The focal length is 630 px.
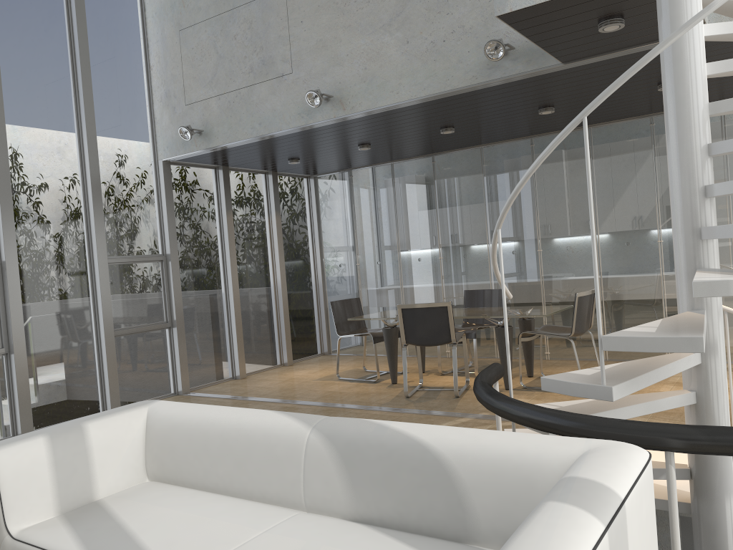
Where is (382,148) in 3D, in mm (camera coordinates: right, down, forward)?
(193, -1517, 7621)

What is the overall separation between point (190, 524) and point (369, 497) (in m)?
0.72

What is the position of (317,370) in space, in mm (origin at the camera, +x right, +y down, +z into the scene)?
(-635, 1238, 8227)

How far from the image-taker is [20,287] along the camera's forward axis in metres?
5.82

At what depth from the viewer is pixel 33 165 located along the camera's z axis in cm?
609

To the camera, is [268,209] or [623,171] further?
[268,209]

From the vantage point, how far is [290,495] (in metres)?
2.62

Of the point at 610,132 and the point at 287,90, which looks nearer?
the point at 287,90

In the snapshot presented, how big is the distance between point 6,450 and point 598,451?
7.81 feet

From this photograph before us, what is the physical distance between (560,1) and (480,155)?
456 cm

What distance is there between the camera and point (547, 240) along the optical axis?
24.8ft

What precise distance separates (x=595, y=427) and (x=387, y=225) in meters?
6.59

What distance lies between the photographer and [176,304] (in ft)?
23.8

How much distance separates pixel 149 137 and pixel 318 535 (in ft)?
19.6

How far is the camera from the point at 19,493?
266cm

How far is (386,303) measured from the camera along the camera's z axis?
892 centimetres

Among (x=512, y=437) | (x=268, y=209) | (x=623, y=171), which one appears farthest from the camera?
(x=268, y=209)

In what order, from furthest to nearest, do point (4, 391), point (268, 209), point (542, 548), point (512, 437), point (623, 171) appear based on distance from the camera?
point (268, 209), point (623, 171), point (4, 391), point (512, 437), point (542, 548)

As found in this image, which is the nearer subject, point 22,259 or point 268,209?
point 22,259

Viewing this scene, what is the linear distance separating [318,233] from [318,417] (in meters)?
6.91

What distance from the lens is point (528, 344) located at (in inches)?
263

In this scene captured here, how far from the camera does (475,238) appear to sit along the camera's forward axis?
8118 mm

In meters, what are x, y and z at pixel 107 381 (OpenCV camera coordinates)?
(-2.65, 1.09, 6.51)
